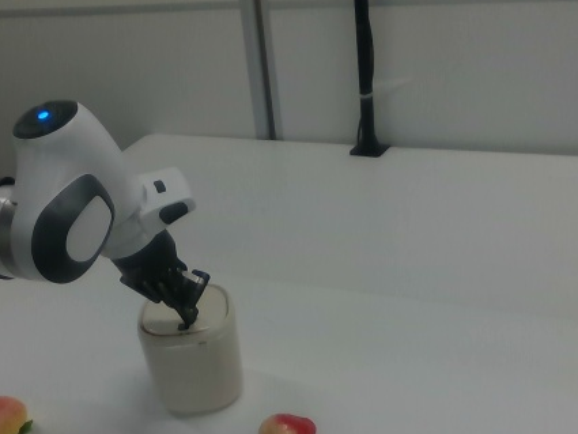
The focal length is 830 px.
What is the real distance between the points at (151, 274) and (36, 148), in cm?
21.9
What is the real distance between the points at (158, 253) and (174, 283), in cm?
6.0
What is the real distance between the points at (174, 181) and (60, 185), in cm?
16.0
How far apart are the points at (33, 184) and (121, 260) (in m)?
0.171
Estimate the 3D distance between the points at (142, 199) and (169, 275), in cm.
11.7
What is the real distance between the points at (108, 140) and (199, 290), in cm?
22.0
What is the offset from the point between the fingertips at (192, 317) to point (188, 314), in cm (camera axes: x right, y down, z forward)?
-0.4, -0.3, -2.0
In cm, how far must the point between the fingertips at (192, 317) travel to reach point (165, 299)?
5.8
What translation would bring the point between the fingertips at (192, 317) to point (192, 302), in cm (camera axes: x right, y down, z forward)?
0.5, -1.8, -6.8
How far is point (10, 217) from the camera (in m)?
0.796
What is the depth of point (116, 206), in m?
0.872
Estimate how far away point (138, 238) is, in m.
0.910
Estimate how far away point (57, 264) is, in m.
0.800
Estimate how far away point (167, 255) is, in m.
0.961
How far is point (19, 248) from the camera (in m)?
0.791
